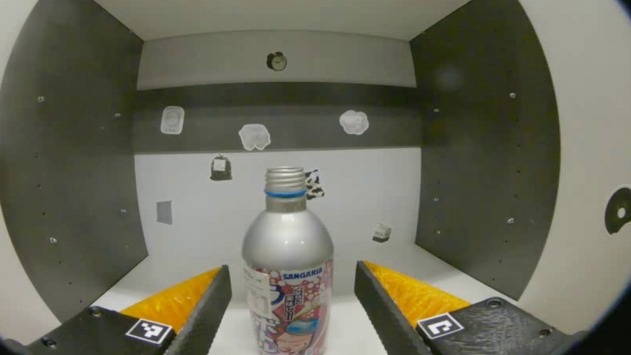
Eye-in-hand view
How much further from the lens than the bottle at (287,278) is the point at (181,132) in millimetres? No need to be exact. 196 mm
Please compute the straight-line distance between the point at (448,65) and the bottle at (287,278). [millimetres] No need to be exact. 358 mm
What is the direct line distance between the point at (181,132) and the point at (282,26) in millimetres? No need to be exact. 243 mm
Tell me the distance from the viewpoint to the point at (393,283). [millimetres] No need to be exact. 125 mm
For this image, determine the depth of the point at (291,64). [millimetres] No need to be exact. 343 mm
